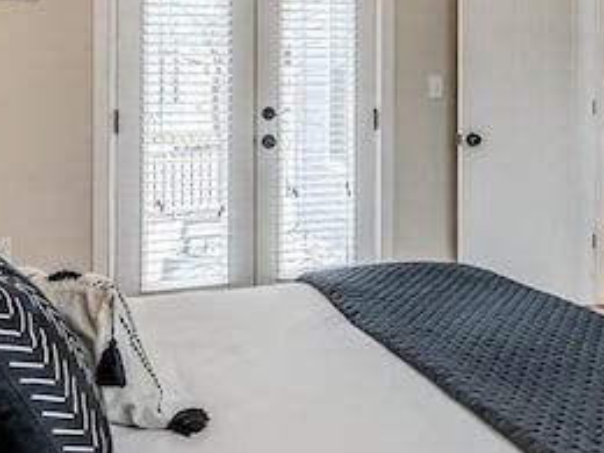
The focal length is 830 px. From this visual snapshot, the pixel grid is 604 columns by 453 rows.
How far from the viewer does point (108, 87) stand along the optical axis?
3713mm

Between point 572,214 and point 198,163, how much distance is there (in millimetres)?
1951

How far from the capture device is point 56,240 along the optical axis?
3.77m

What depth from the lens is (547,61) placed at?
4171 millimetres

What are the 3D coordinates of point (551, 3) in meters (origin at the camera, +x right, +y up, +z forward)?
(1.31, 1.17, 4.14)

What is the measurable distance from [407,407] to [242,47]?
2669mm

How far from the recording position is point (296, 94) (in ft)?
12.9

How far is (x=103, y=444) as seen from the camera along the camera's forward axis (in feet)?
4.15

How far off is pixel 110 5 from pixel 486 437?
9.52 ft

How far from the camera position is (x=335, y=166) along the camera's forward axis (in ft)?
13.3

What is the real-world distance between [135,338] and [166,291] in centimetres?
232

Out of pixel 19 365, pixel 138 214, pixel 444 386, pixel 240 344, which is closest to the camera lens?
pixel 19 365

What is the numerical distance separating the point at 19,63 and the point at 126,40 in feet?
1.44

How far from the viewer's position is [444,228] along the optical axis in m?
4.26

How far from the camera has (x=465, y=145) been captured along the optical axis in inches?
161

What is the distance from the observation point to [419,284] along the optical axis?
2.22m

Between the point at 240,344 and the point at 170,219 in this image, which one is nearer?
the point at 240,344

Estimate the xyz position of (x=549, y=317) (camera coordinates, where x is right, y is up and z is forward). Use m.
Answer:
(0.56, -0.20, 1.86)

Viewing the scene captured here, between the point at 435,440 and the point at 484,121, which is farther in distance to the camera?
the point at 484,121

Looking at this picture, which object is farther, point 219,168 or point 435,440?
point 219,168

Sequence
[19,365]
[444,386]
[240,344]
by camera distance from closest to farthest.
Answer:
[19,365], [444,386], [240,344]

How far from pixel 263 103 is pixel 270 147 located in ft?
0.68

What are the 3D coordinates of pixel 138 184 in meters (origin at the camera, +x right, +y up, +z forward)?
(-0.70, 0.20, 3.81)
